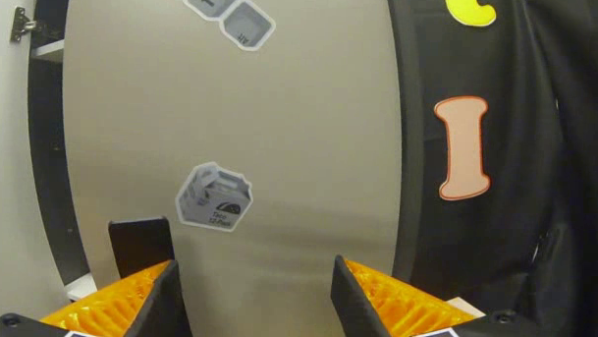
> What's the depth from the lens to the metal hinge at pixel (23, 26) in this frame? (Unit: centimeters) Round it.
About 27 centimeters from the camera.
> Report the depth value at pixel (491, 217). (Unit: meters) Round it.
About 0.77 meters from the camera.
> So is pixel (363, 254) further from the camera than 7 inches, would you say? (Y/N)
Y
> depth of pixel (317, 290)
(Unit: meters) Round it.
I'd estimate 0.26 meters.
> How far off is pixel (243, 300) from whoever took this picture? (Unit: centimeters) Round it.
26 centimeters or so.
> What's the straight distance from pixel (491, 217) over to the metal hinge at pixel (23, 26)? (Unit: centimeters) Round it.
Approximately 113 centimeters.
